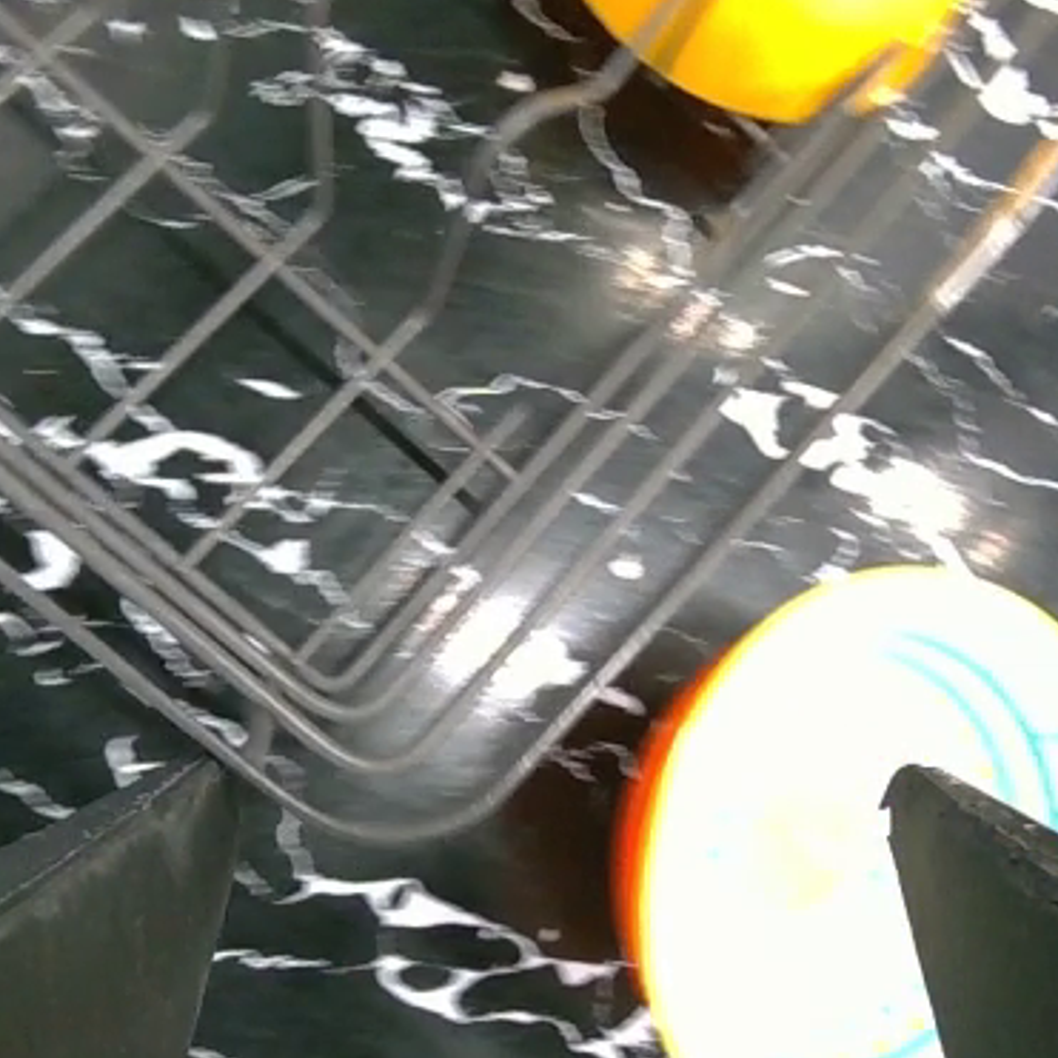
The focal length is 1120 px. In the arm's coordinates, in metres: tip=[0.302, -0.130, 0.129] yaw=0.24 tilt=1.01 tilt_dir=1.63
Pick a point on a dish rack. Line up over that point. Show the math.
Dish rack: pixel (363, 711)
Going straight down, the gripper lands at: (436, 789)
Error right in the picture: about -0.018 m
Error up in the picture: about 0.018 m
Picture right, in the arm's axes = (cos(yaw), sin(yaw)) = (cos(0.24), sin(0.24)) = (0.971, 0.238)
Picture up, in the arm's axes = (-sin(yaw), cos(yaw)) = (-0.238, 0.971)
Move = error right * picture right + error up * picture up = -0.018 * (0.971, 0.238) + 0.018 * (-0.238, 0.971) = (-0.022, 0.013) m
Goal = tip + move = (0.302, -0.130) + (-0.022, 0.013) = (0.280, -0.117) m
Distance to move = sqrt((-0.022)^2 + 0.013^2) = 0.026 m
Already lined up (within 0.02 m)? 0.026 >= 0.02, so no
